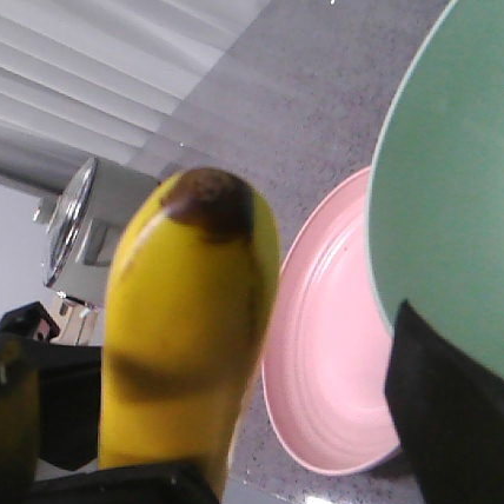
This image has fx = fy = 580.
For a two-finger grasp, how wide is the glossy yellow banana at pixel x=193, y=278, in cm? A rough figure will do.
It's about 3cm across.
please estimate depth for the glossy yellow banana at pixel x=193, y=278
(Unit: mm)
Approximately 102mm.
